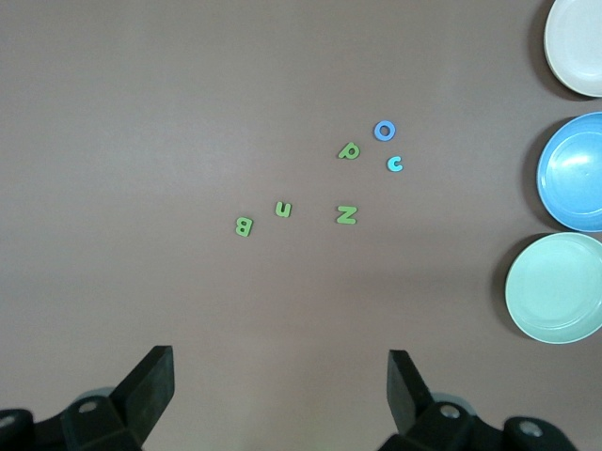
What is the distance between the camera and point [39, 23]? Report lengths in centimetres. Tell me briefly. Close to 59 cm.
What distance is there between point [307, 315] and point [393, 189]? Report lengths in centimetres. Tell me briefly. Just about 27 cm.
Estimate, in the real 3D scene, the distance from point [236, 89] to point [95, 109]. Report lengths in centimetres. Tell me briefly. About 24 cm apart.
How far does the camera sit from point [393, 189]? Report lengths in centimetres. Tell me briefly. It's 63 cm away.
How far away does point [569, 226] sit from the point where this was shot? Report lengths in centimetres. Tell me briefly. Approximately 61 cm.
